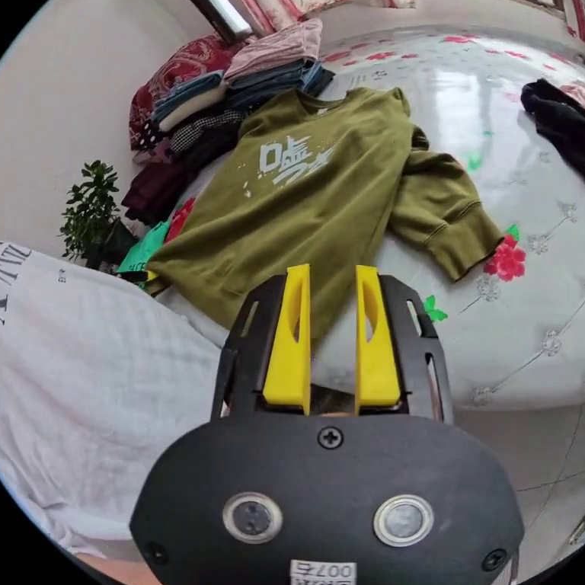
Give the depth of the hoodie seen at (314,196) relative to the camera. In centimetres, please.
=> 53.3 centimeters
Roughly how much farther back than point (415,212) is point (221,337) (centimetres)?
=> 20.5 centimeters
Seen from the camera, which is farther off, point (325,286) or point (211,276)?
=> Point (211,276)
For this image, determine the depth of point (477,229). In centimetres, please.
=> 27.7 centimeters
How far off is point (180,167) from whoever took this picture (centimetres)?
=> 103.2 centimeters
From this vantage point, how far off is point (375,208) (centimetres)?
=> 39.5 centimeters
